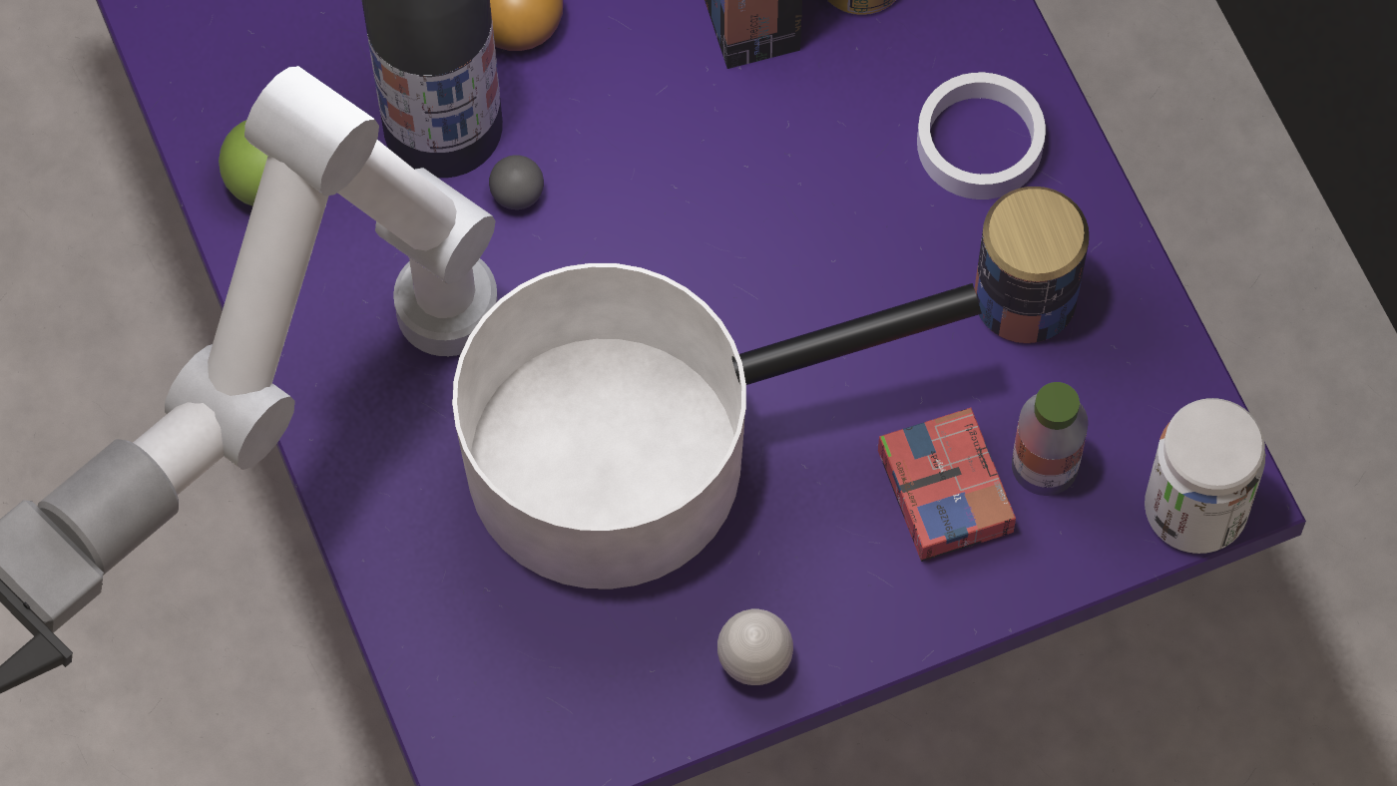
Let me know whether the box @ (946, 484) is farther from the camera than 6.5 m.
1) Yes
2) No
2
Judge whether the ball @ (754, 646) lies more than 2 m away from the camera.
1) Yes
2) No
1
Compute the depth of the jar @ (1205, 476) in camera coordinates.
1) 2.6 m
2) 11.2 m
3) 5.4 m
1
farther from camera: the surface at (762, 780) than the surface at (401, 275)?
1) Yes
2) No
1
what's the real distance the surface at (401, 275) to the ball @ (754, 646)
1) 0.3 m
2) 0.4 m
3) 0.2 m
2
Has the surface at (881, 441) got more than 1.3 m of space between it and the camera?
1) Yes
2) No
1
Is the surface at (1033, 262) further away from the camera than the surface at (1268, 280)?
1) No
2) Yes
1
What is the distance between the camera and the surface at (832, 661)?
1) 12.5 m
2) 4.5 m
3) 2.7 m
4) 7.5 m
3
